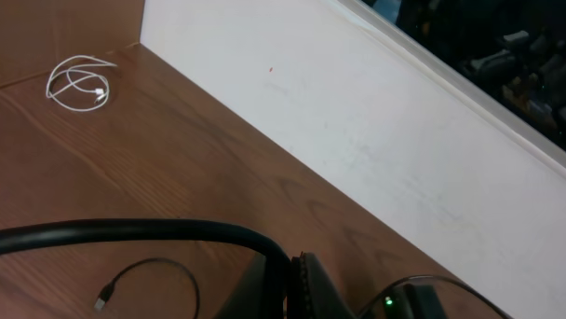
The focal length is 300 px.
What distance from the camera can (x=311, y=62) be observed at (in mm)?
635

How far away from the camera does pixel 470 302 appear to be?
2.458ft

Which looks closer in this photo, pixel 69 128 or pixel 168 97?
pixel 69 128

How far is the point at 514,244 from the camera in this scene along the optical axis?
667mm

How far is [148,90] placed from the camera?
2.341 feet

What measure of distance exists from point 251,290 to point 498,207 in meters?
0.739

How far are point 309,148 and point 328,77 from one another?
0.617 ft

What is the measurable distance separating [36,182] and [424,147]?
714mm

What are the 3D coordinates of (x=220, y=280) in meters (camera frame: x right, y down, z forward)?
(-0.108, 0.208, 0.519)

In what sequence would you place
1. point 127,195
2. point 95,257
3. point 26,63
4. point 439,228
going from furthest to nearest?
1. point 439,228
2. point 26,63
3. point 127,195
4. point 95,257

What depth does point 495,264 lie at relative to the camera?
2.340 ft

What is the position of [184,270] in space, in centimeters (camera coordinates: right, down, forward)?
(-16.4, 18.4, 50.3)

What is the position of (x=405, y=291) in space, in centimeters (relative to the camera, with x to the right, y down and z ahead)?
(15.4, 16.6, 37.6)

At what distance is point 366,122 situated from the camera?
0.656 meters

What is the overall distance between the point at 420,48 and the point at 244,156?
1.421 ft

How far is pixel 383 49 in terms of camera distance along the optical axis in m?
0.566

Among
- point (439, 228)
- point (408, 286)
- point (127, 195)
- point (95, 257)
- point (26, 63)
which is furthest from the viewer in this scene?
point (439, 228)

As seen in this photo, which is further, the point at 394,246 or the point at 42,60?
the point at 394,246

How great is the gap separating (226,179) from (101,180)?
233 millimetres

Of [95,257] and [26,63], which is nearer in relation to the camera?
[95,257]

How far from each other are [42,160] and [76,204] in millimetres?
103

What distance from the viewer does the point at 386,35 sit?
553 millimetres

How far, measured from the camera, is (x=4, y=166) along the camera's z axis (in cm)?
48.1
